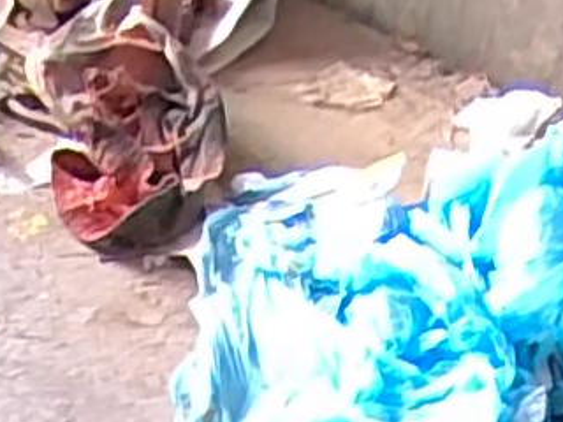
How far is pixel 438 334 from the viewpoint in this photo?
1.06 m

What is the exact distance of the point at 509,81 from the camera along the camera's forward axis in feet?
4.88

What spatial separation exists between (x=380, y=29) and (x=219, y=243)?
1.611 ft

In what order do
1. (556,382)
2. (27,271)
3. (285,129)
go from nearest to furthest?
(556,382)
(27,271)
(285,129)

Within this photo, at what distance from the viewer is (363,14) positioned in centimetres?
156.7

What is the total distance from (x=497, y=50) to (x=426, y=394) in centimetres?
63.0

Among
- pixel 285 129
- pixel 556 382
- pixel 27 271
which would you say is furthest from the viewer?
pixel 285 129

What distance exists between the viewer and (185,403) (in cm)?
104.1

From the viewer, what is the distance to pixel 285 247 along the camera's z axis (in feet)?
3.92

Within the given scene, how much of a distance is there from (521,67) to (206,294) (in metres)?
0.57

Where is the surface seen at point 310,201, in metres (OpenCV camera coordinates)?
(0.031, -0.011, 1.251)

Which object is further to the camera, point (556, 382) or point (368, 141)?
point (368, 141)

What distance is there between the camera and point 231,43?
150.7 centimetres

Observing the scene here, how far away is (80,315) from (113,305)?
0.128 feet

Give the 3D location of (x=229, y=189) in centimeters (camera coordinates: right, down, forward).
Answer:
(-5.9, -2.5, 125.2)

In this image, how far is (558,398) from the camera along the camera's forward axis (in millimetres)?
1026

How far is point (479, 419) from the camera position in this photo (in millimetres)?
963

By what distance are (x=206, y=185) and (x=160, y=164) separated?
0.06m

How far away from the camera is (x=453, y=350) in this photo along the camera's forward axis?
105.3cm

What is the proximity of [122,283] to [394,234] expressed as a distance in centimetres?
29.5

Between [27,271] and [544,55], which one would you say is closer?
[27,271]

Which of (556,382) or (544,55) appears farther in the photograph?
(544,55)

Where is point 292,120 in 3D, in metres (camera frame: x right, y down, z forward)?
(0.013, -0.116, 1.420)
